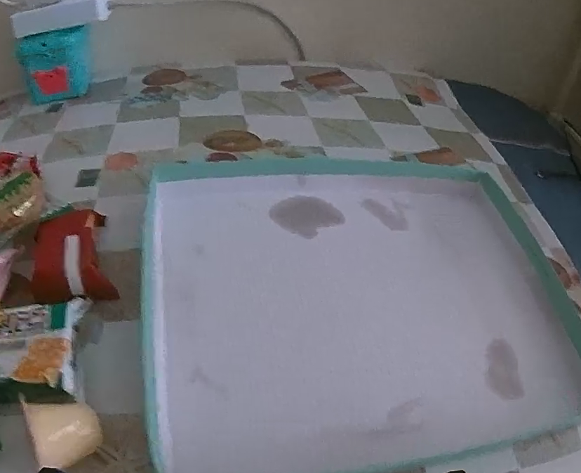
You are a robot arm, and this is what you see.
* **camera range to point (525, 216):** 38 centimeters
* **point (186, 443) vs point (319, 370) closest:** point (186, 443)
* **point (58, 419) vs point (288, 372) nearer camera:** point (58, 419)
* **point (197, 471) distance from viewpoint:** 19 centimeters
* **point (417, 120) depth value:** 48 centimeters
